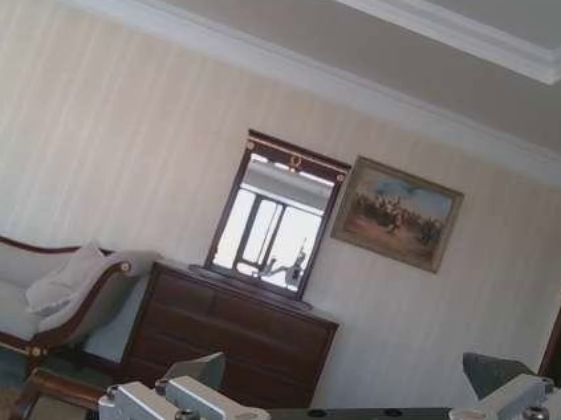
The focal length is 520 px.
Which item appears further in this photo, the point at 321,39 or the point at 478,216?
the point at 478,216

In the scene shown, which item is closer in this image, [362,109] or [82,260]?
[82,260]

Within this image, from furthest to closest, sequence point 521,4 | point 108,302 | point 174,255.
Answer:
point 174,255
point 108,302
point 521,4

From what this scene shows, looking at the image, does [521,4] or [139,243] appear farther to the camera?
[139,243]

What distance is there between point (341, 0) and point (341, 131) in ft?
3.666

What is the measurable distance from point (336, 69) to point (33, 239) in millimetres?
2361

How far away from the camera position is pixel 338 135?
3708 millimetres

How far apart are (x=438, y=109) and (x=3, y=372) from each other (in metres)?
3.202

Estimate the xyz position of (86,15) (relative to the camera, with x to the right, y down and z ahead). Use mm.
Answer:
(-1316, -1328, 3754)

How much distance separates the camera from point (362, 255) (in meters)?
3.643

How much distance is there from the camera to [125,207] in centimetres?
365.7

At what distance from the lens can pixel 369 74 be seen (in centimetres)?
354.0

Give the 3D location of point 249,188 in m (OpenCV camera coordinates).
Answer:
(-0.202, -0.140, 3.626)

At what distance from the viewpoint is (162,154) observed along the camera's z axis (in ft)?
12.098

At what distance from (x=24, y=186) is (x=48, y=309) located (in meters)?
1.092

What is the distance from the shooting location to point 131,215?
365.3cm

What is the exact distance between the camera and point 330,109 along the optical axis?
12.210ft

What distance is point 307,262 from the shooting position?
11.812 ft

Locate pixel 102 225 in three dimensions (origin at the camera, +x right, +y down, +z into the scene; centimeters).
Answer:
(-120.2, 11.4, 364.5)

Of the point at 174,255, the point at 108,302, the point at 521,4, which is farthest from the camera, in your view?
the point at 174,255

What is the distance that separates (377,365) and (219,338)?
1185 millimetres

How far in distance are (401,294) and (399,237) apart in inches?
15.90

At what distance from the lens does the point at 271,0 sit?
3.024 meters
